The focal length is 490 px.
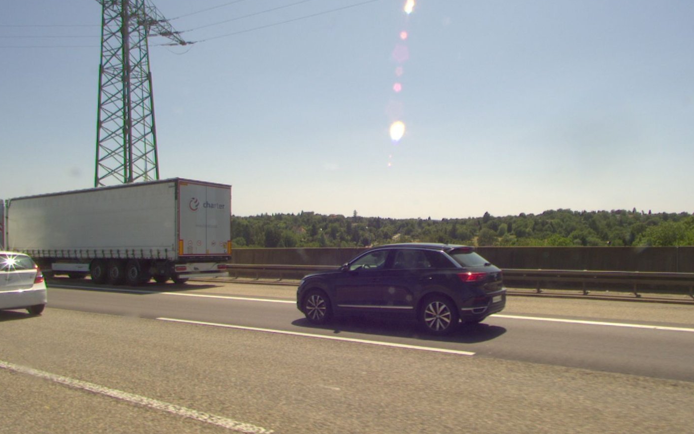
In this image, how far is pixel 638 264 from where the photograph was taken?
13.8 meters

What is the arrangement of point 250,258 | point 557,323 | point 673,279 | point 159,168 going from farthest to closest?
1. point 159,168
2. point 250,258
3. point 673,279
4. point 557,323

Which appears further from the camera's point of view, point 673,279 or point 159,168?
point 159,168

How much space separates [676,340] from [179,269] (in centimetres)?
1598

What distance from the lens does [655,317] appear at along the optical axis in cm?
996

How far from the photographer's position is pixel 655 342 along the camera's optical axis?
7274 mm

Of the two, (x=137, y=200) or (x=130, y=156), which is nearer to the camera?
(x=137, y=200)

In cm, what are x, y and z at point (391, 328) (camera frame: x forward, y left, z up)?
(879, -82, -197)

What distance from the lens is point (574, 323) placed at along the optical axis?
9276 millimetres

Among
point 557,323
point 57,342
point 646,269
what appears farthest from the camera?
point 646,269

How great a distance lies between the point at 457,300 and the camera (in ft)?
25.8

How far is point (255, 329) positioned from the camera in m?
8.97

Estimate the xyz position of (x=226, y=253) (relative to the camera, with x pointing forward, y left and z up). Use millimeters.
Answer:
(19591, 4737, -1435)

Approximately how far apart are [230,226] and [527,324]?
13.4 m

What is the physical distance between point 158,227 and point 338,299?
12195 mm

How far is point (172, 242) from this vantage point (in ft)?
61.1

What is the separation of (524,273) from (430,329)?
7.70 meters

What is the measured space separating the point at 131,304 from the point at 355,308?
7.49 metres

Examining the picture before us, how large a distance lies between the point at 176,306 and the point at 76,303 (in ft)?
10.3

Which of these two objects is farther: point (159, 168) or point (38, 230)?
point (159, 168)

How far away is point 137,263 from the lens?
19964 millimetres

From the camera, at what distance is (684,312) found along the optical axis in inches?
427

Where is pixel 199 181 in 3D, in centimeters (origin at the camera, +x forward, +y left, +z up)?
(1870, 548, 125)
